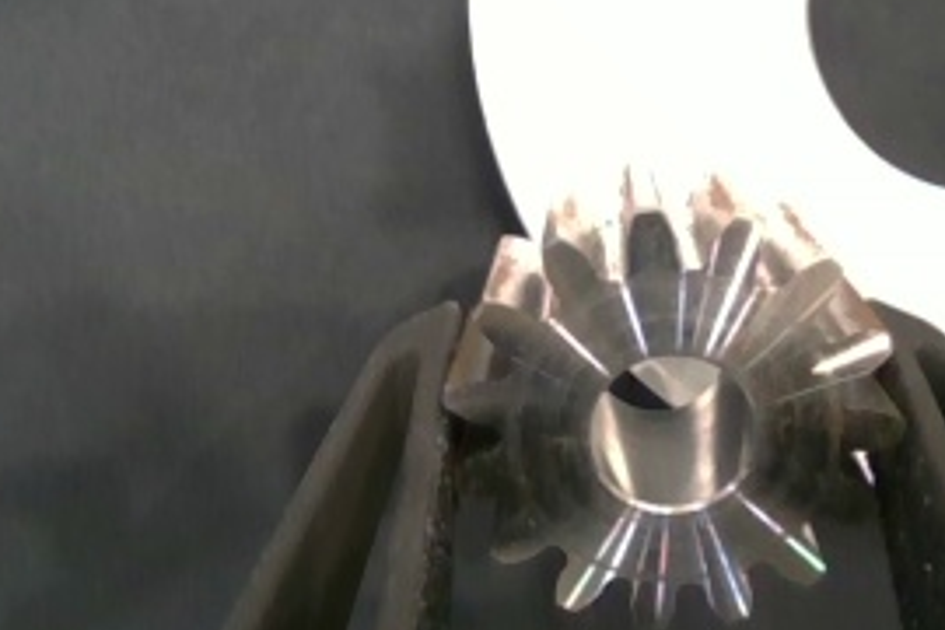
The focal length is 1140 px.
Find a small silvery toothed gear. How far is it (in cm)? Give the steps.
Location: (670, 351)
Endpoints: (587, 605), (754, 208)
Size in the image = √((754 − 587)² + (605 − 208)²) = 431 px
Actual size ≈ 4.0 cm
Depth = focal length × actual size / size in the image = 1140 × 4.0 / 431 = 10.6 cm
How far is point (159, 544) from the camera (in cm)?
18.4
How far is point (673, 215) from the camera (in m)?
0.111
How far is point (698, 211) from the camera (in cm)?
10.5
